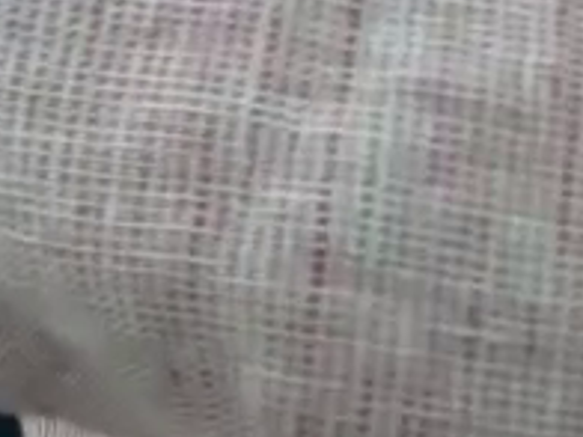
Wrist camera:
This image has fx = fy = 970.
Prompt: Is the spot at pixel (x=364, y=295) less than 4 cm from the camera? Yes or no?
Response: no

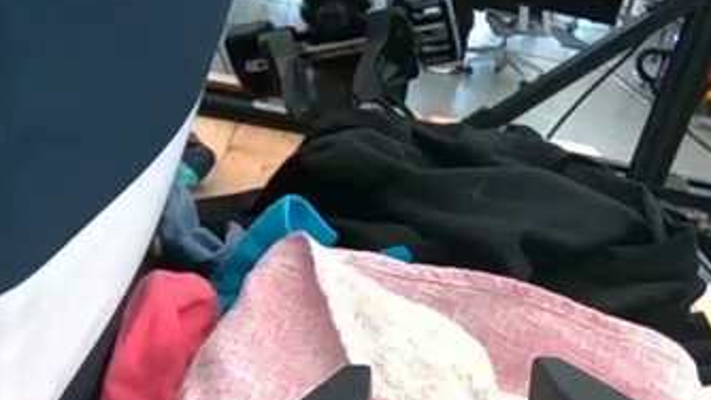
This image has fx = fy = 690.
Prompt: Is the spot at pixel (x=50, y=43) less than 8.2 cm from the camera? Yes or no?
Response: no

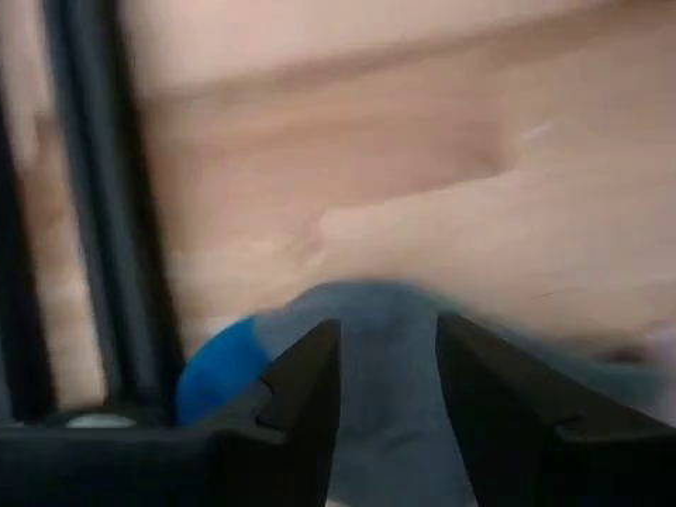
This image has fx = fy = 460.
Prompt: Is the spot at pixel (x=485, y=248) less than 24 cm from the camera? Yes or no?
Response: yes

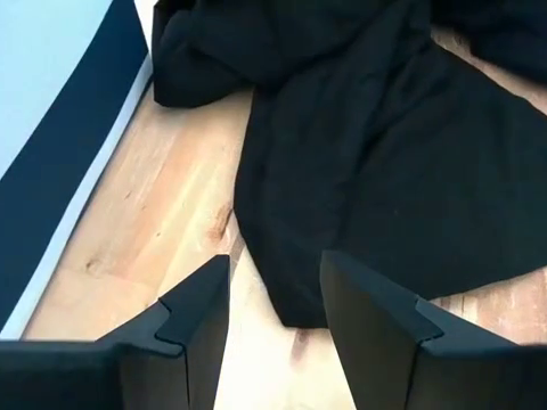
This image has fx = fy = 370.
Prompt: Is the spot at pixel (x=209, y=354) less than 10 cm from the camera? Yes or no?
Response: yes

